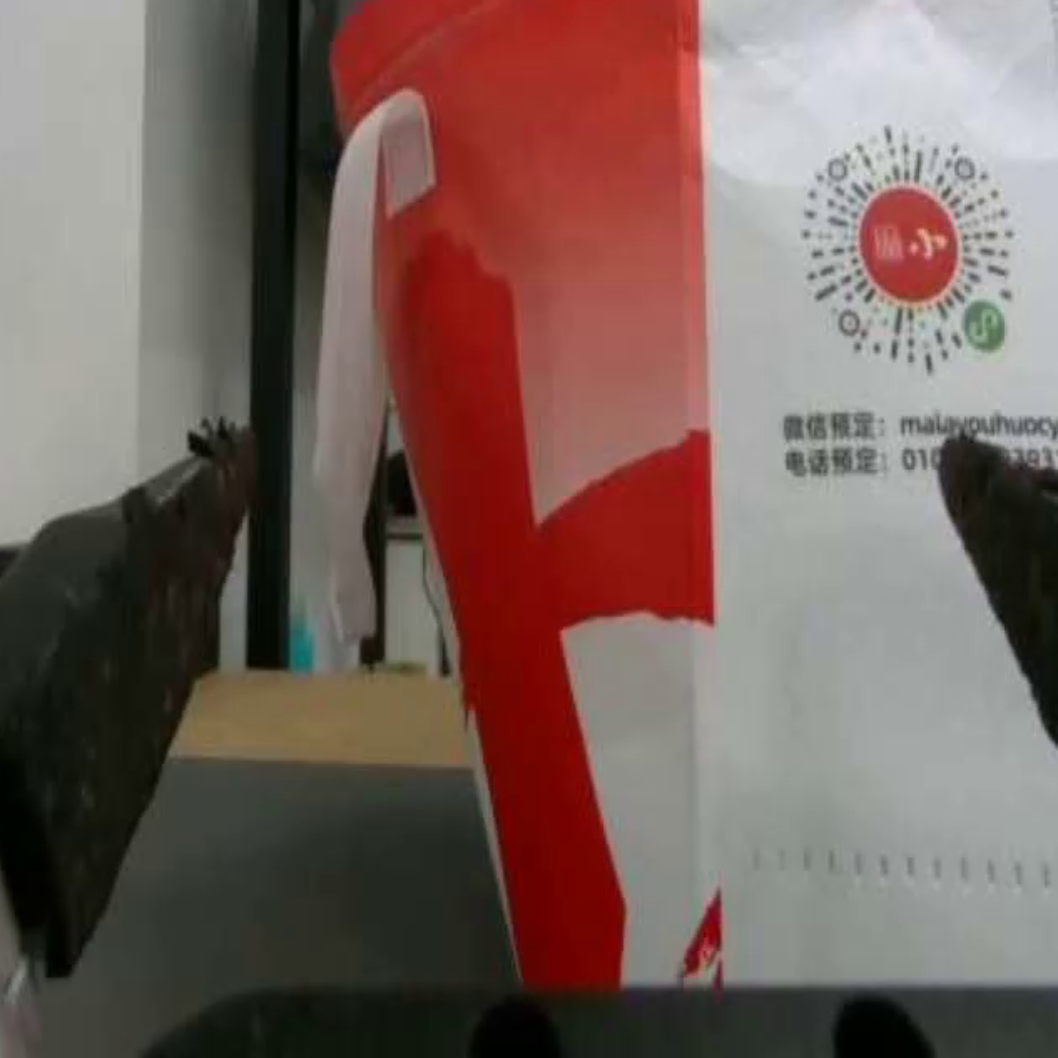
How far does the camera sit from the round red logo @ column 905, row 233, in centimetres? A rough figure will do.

Its depth is about 19cm.

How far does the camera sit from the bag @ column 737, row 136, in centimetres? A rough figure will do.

Its depth is about 19cm.

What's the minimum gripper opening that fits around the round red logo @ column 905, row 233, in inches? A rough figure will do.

I'd say 1in.

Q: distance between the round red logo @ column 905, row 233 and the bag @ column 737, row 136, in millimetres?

Best guess: 42mm.

